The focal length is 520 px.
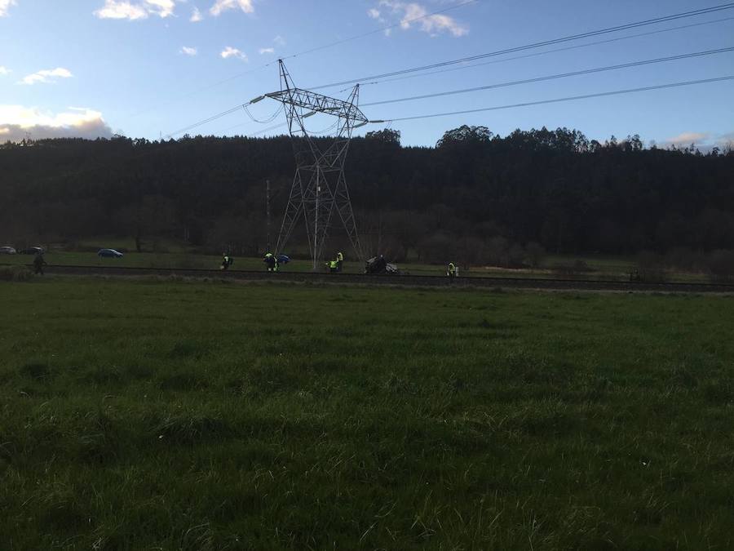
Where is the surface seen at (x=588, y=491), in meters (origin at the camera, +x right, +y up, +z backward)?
(1.64, -1.61, -3.87)

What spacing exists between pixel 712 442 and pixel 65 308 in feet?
49.5

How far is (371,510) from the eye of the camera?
351 cm

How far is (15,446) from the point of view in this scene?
169 inches

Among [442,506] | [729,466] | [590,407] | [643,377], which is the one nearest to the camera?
[442,506]

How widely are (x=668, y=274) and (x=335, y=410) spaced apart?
46.9m

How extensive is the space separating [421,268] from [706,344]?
4300cm

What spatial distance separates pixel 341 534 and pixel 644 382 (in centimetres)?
576

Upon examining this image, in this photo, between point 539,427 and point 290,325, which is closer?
point 539,427

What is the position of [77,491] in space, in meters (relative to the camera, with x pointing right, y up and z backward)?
(-2.01, -1.50, -3.61)

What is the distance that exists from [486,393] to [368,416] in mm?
1859

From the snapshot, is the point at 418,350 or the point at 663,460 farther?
the point at 418,350

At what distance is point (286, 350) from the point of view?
8.57 metres

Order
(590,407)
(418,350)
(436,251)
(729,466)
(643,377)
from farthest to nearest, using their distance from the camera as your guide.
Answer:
(436,251), (418,350), (643,377), (590,407), (729,466)

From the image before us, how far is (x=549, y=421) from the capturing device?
5359 millimetres

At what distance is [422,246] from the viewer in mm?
74875

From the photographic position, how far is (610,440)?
4988mm

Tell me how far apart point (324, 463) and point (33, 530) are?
1.95 metres

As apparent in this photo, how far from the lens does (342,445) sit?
443 cm

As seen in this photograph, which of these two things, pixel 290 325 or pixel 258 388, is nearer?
pixel 258 388

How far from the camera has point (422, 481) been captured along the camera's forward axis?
3.96 m

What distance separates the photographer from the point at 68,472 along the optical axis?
3885mm

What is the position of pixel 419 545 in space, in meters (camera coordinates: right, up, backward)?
(0.32, -1.63, -3.14)
